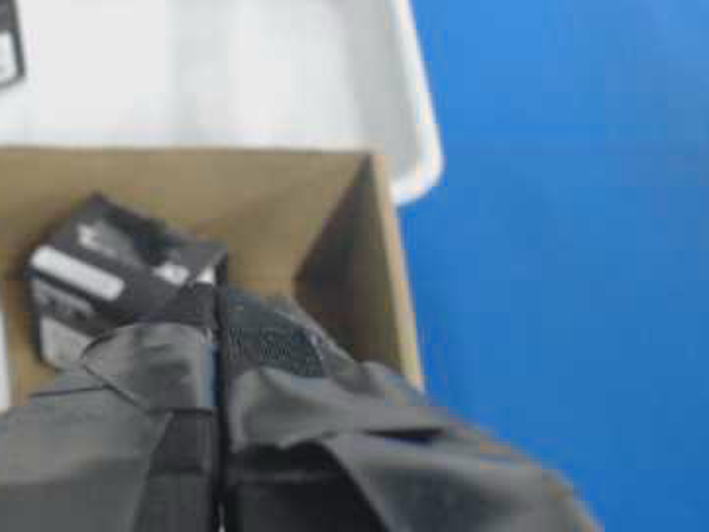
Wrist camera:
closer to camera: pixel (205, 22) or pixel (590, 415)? Pixel (590, 415).
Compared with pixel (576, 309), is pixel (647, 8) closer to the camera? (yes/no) No.
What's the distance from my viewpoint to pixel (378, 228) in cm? Approximately 46.8 centimeters.
